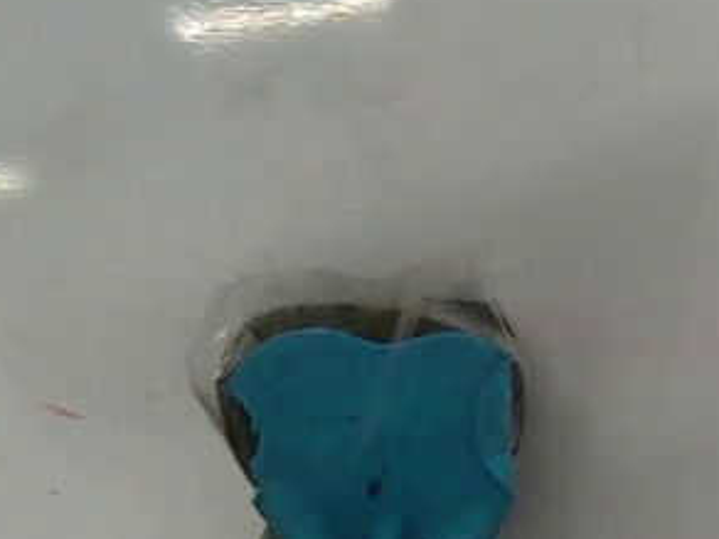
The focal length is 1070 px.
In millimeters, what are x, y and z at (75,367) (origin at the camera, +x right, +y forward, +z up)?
(-40, 151, -14)

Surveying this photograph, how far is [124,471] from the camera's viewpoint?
0.16m

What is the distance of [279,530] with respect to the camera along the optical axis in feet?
0.39

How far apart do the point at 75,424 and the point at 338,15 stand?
7.0 cm

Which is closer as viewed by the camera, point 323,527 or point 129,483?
point 323,527

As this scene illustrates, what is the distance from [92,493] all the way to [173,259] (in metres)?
0.04

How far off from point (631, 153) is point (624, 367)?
1.07 inches

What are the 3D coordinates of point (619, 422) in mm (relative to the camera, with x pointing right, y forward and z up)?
(34, 135, -20)

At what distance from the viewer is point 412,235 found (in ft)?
0.44

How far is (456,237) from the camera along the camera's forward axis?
0.13 metres

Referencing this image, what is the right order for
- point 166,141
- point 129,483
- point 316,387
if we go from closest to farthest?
point 316,387, point 166,141, point 129,483

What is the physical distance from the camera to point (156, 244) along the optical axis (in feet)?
0.47

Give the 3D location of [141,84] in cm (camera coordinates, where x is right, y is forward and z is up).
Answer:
(-2.6, 13.5, 2.2)

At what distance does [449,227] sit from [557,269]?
14 mm

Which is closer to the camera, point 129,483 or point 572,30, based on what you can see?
point 572,30

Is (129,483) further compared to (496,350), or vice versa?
(129,483)

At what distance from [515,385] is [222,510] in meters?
0.06

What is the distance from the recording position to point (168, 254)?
142 millimetres

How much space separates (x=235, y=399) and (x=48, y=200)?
0.04 m

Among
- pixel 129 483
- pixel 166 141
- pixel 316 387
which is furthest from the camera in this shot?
pixel 129 483

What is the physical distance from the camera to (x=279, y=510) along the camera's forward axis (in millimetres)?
117

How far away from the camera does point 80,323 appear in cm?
14.9

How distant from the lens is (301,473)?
0.384ft
